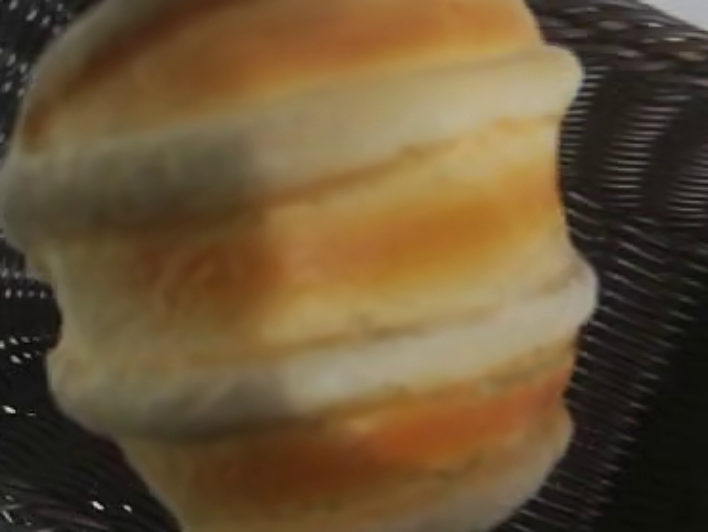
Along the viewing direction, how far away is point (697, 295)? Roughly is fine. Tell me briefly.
Point (697, 295) lies at roughly 330 millimeters from the camera.
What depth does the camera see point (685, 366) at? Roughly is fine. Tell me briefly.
Looking through the camera, point (685, 366) is about 328 millimeters away.
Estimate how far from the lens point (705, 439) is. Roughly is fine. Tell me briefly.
The distance from the camera to point (705, 439) is 314 millimeters.
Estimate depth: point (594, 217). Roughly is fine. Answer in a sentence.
From the look of it, point (594, 217) is 336 millimeters from the camera.
